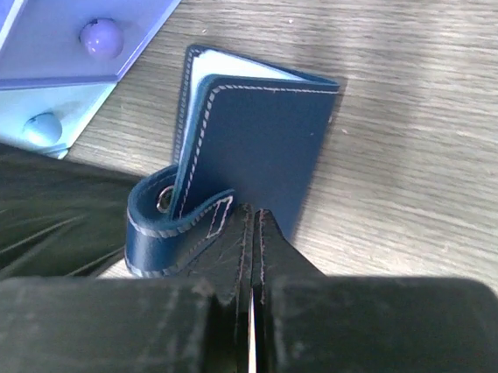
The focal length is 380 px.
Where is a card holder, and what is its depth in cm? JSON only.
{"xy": [256, 105], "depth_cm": 12.2}
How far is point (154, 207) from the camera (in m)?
0.12
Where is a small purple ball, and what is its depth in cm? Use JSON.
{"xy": [101, 35], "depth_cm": 16.8}
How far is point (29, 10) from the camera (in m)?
0.14
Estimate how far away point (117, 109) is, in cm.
23.6
